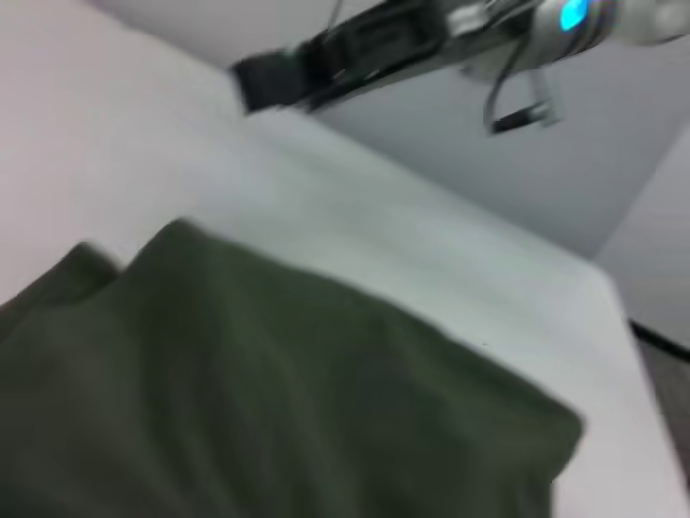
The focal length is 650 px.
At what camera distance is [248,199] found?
475 mm

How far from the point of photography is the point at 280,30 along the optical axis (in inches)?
29.98

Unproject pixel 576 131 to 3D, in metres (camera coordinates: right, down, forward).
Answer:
(0.264, -0.148, 0.734)

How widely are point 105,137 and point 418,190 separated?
0.32m

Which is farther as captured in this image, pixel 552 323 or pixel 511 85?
pixel 511 85

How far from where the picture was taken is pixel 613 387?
0.47m

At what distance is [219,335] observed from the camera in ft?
0.91

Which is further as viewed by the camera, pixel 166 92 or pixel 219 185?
pixel 166 92

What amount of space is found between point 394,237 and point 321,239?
8.4 cm

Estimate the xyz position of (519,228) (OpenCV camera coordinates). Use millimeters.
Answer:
(198, -39, 719)

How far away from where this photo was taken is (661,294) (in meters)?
2.89

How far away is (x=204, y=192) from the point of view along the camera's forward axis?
0.45 meters

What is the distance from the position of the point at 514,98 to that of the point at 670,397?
235.4 centimetres

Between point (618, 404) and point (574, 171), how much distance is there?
36.8cm

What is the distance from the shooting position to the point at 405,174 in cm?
70.5

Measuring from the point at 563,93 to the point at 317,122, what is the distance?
0.885 feet

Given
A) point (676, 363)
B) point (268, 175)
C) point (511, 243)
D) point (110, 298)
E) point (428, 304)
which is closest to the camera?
point (110, 298)

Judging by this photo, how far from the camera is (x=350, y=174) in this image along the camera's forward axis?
2.041 ft

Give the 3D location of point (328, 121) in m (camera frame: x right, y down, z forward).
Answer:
(-0.012, -0.171, 0.789)

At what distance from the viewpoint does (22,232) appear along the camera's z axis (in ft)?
1.07

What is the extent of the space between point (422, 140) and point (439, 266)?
11.62 inches

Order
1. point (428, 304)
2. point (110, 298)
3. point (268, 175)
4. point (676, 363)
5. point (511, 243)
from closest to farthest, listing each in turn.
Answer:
point (110, 298) < point (428, 304) < point (268, 175) < point (511, 243) < point (676, 363)

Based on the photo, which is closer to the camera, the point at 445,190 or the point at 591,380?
the point at 591,380
